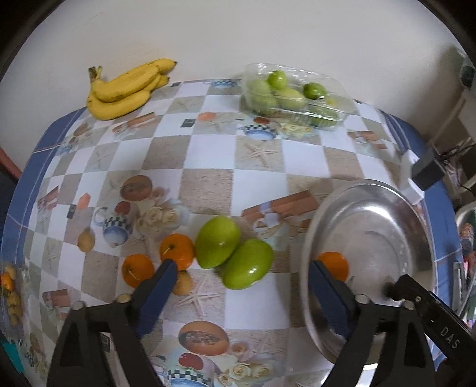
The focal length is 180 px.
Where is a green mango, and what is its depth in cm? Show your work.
Pixel: (252, 260)
Opposite edges: (228, 288), (266, 243)
Apparent span = √((266 - 228)² + (288 - 243)²) = 59 px
Physical span ≈ 5.5 cm
Depth = focal length × physical span / apparent span = 180 × 5.5 / 59 = 16.8 cm
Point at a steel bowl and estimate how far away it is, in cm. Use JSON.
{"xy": [366, 221], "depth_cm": 20.5}
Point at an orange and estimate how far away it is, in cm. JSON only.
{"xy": [175, 247], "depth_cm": 16.3}
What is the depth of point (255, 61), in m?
0.297
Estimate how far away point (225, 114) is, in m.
0.276
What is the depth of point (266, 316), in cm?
16.4
